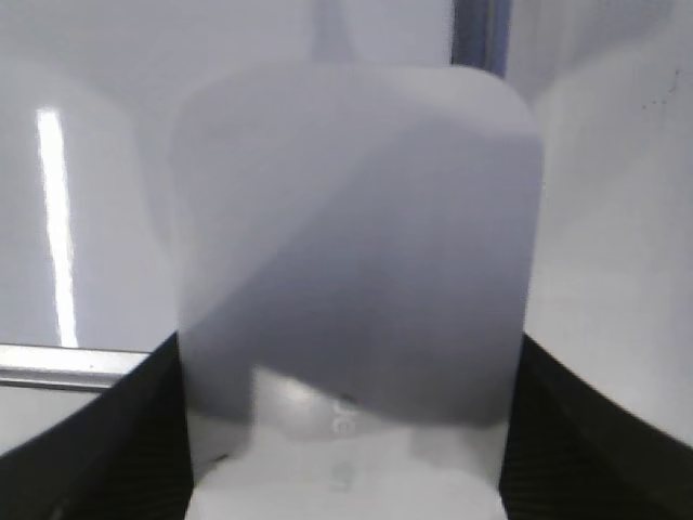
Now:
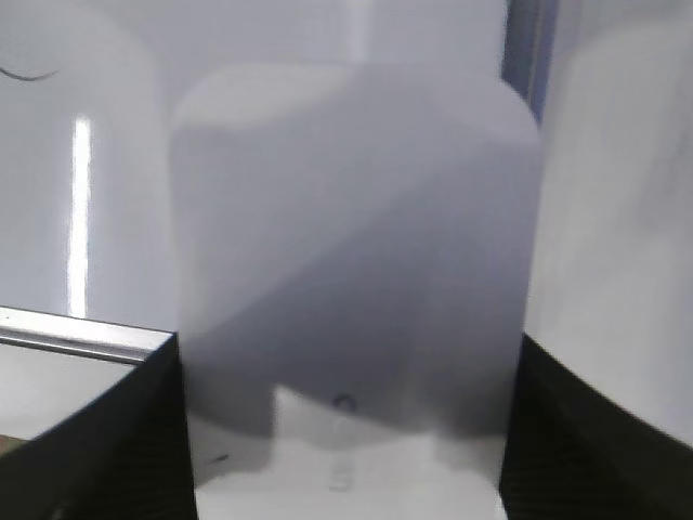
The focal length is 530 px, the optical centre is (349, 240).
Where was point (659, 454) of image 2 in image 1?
on the gripper
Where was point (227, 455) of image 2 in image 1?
moved
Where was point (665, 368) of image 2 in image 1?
[665, 337]
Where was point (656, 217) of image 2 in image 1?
[645, 167]
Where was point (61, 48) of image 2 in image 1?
out of view
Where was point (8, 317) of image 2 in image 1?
out of view
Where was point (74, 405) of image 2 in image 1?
[12, 437]
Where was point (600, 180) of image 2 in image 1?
[578, 130]
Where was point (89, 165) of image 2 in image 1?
out of view
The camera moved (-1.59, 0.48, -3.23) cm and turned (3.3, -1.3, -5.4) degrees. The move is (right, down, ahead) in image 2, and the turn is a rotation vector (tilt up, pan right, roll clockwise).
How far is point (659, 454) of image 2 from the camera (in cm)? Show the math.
Match in image 1: it moves with the camera, so can't triangulate
Depth by eye ≈ 6.9 cm
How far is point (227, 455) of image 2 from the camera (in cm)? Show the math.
Match in image 1: it moved, so can't triangulate
Depth by eye ≈ 10.1 cm
